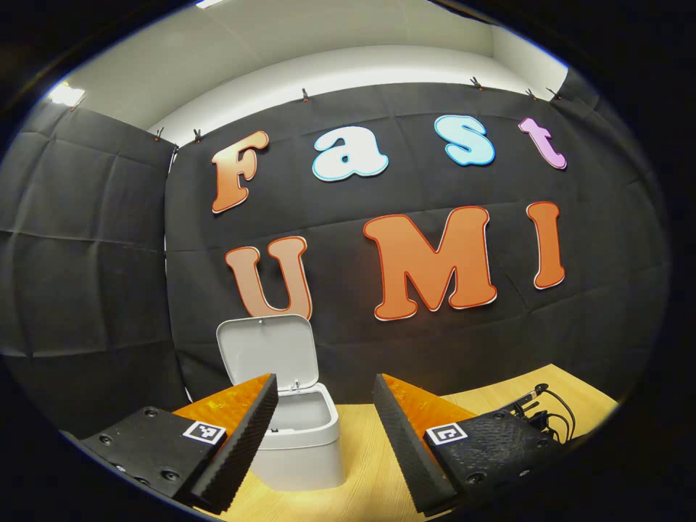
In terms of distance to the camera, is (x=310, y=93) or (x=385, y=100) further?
(x=310, y=93)

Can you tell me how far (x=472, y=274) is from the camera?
0.601 meters

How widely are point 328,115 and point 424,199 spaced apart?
57.5 centimetres

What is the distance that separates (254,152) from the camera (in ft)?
2.684

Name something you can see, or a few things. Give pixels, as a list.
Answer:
- bin (299, 442)

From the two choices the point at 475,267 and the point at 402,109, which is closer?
the point at 475,267

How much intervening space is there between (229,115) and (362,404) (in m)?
1.777

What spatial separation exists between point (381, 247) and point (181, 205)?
0.874 m

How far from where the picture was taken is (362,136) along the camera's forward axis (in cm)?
72.5

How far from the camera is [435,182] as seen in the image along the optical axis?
0.648 meters

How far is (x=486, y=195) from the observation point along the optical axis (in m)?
0.601

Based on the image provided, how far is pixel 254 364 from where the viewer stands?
1.418 ft

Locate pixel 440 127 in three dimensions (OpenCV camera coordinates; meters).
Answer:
(0.347, -0.538, 0.661)

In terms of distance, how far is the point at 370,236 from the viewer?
2.155 ft

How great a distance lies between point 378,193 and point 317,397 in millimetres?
655

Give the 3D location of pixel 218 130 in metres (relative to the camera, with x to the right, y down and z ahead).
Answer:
(-0.673, -0.816, 0.923)

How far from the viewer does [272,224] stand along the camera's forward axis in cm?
74.5

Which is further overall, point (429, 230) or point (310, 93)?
point (310, 93)
